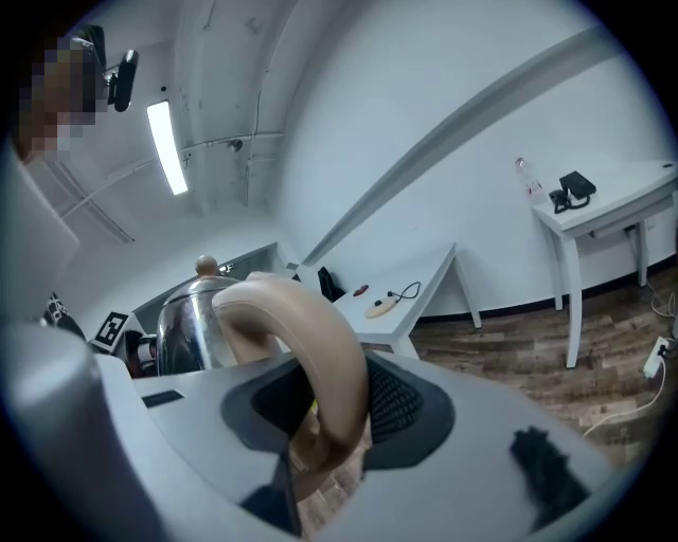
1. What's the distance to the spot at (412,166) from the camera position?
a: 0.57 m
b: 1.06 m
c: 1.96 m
b: 1.06 m
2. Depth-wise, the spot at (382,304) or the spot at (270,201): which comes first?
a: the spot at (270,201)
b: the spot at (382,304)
b: the spot at (382,304)
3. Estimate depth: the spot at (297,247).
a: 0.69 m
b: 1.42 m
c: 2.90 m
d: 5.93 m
c: 2.90 m
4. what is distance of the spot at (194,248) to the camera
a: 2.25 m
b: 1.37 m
a: 2.25 m
